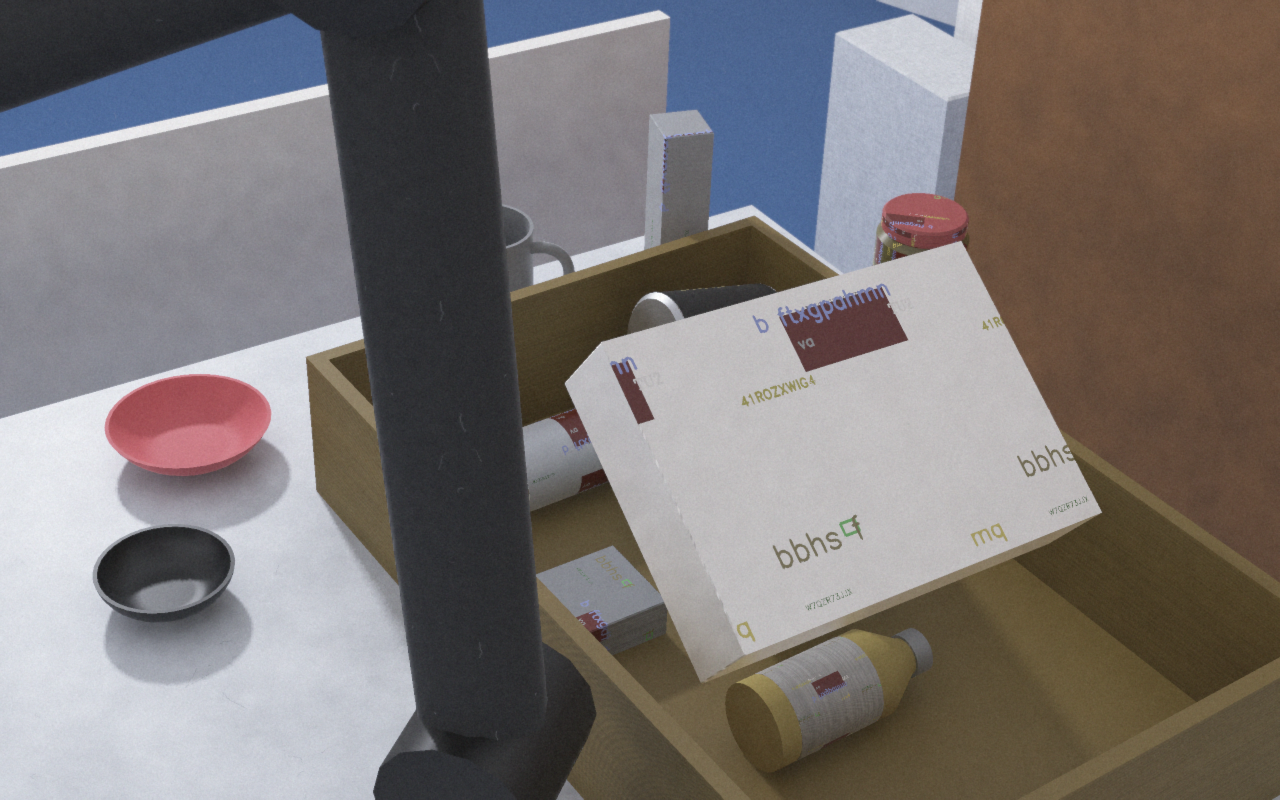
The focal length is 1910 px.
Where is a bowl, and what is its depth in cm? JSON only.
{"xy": [188, 423], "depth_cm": 148.6}
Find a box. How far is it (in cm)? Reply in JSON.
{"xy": [826, 453], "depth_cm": 116.9}
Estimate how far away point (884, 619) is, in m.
1.32
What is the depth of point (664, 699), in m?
1.25
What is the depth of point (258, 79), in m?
3.78
